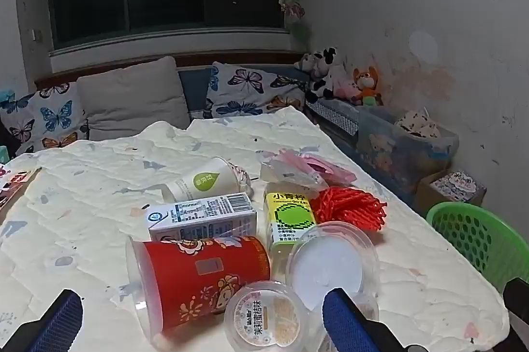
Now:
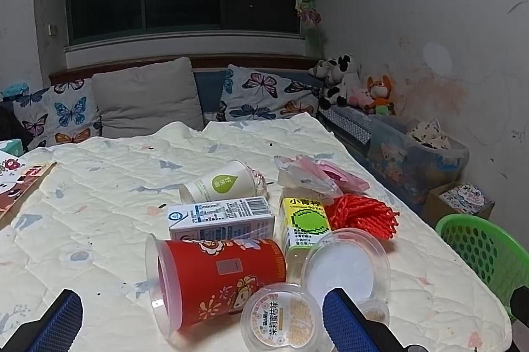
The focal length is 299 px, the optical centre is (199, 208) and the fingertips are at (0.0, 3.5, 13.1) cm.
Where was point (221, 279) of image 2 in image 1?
[201, 279]
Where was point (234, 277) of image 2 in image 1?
[215, 277]
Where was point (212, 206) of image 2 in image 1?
[192, 205]
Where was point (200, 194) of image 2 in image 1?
[182, 193]
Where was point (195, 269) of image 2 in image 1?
[174, 270]
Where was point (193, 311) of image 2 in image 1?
[174, 312]
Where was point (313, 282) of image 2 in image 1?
[299, 279]
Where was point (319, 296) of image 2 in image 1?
[304, 294]
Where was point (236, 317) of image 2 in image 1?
[220, 318]
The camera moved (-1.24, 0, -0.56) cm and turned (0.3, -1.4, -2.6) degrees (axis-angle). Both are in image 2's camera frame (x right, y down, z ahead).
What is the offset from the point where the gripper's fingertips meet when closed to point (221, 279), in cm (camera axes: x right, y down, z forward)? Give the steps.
Match in image 1: (201, 279)
Lens distortion: small
Without the rotation = (201, 279) rotated by (-0.3, 1.4, 2.6) degrees = (205, 281)
Parallax in x = 205 - 221 = -16 px
Pixels from centre = 205 - 199 = 6 px
Depth = (focal length * move right - pixels from centre * move ahead) / parallax = (299 * (-1.24) - 6 * (-0.56)) / (-16) = (-370.76 - (-3.36)) / (-16) = -367.4 / (-16) = 23.0 cm
Right of the camera = (x - centre x) * depth / focal length = (221 - 199) * 23.0 / 299 = 1.7 cm
Down from the camera = (y - centre y) * depth / focal length = (279 - 208) * 23.0 / 299 = 5.5 cm
From the fingertips = (right, down, depth) - fingertips = (1.7, 5.5, 23.0) - (0.0, 3.5, 13.1) = (1.7, 2.0, 9.9) cm
If I closed now, would that point be between the fingertips? no
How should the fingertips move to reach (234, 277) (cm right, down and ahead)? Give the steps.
Match in image 1: (215, 277)
Lens distortion: small
Without the rotation = (215, 277) rotated by (-0.3, 1.4, 2.6) degrees = (219, 280)
Parallax in x = 219 - 234 = -15 px
Pixels from centre = 219 - 199 = 20 px
Depth = (focal length * move right - pixels from centre * move ahead) / parallax = (299 * (-1.24) - 20 * (-0.56)) / (-15) = (-370.76 - (-11.2)) / (-15) = -359.56 / (-15) = 24.0 cm
Right of the camera: about 2.9 cm
Down from the camera: about 5.7 cm
From the fingertips = (right, down, depth) - fingertips = (2.9, 5.7, 24.0) - (0.0, 3.5, 13.1) = (2.9, 2.2, 10.9) cm
If I closed now, would that point be between the fingertips? no
